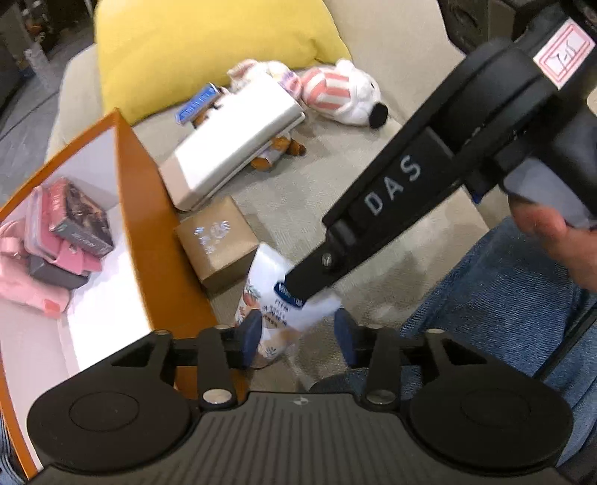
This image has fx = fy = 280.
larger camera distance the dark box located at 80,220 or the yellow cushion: the yellow cushion
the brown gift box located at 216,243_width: 2.3 inches
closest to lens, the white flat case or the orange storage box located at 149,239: the orange storage box
